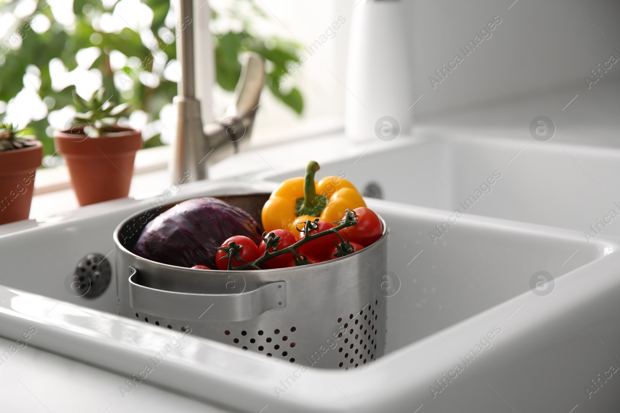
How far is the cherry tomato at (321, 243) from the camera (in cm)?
120.7
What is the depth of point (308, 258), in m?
1.190
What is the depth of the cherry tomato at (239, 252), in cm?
117.5
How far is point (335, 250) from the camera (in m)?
1.204
